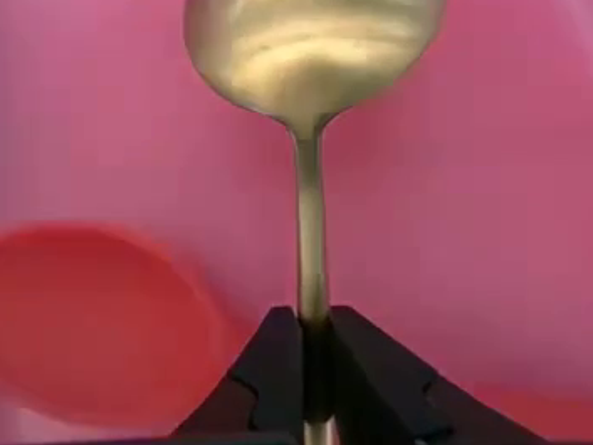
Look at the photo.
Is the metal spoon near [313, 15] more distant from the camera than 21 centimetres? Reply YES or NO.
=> NO
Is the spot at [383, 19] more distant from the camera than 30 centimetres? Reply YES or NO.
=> NO
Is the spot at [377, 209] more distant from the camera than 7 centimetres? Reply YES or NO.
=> YES
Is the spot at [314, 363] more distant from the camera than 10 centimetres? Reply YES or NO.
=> NO
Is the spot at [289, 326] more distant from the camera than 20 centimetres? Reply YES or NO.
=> NO
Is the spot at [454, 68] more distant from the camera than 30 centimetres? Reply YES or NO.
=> NO
